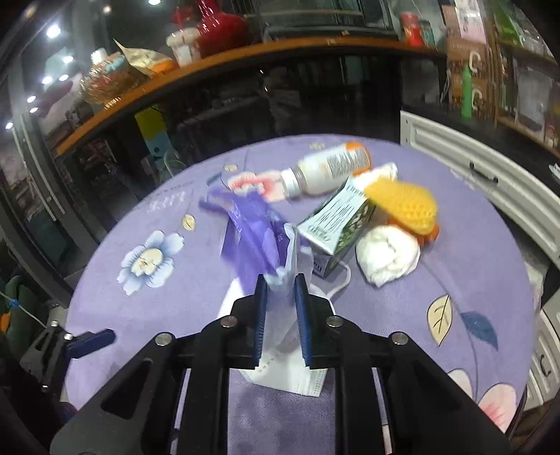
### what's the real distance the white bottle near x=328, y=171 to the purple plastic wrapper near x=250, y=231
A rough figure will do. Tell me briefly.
My estimate is 194 mm.

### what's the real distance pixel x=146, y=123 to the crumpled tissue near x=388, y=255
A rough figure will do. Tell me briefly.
My estimate is 1308 mm.

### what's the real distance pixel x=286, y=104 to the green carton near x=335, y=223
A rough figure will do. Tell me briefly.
My estimate is 1844 mm.

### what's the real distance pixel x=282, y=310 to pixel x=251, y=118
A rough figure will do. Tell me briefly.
My estimate is 1718 mm.

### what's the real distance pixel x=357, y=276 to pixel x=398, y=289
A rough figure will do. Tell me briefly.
My estimate is 46 mm.

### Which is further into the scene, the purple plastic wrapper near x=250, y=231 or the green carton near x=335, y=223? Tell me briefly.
It's the green carton.

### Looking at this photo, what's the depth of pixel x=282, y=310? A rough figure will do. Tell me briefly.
Approximately 122 mm.

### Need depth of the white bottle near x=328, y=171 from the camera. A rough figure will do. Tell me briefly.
291 mm from the camera.

